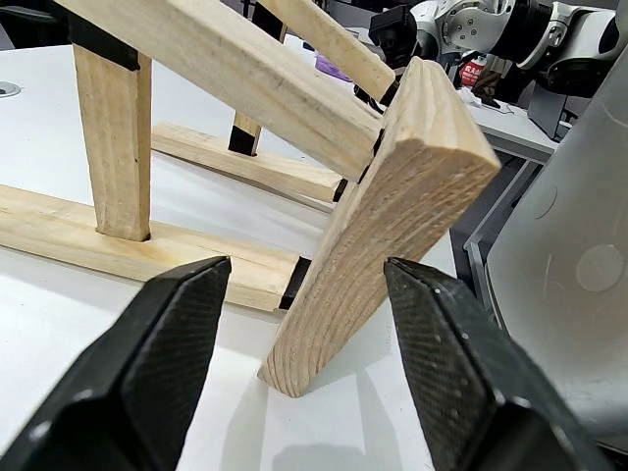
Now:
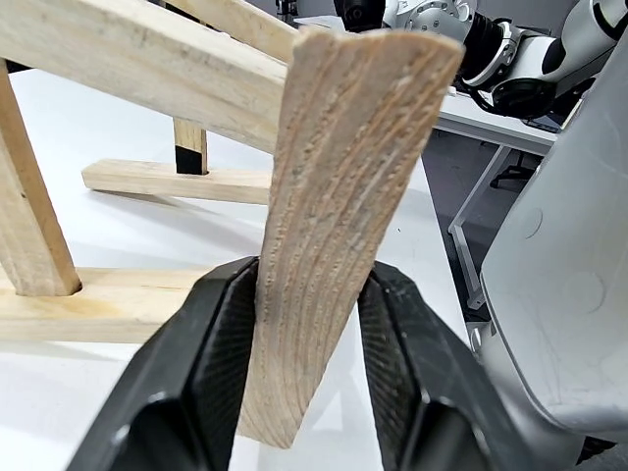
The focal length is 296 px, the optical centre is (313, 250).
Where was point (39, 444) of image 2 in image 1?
out of view
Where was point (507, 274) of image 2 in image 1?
[515, 259]
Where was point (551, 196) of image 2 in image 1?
[568, 170]
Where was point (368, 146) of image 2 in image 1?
moved
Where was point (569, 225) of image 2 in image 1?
[586, 197]
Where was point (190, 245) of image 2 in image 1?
[183, 213]
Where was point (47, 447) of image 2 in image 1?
out of view
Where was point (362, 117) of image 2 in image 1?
moved
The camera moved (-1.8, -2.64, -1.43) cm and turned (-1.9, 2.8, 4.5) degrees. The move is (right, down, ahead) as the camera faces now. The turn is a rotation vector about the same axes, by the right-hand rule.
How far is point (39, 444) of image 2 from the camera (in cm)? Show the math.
Match in image 1: out of view, so can't triangulate
Estimated depth ≈ 14.1 cm
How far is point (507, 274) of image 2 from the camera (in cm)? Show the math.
Match in image 1: (515, 259)
Lens distortion: small
Without the rotation = (515, 259) rotated by (1.9, -2.8, -4.5) degrees = (494, 234)
Parallax in y = 234 - 274 = -40 px
Pixels from centre = 234 - 250 = -16 px
Depth = (focal length * move down - pixels from centre * move ahead) / parallax = (296 * (-2.64) - (-16) * (-1.43)) / (-40) = (-781.44 - 22.88) / (-40) = -804.32 / (-40) = 20.1 cm
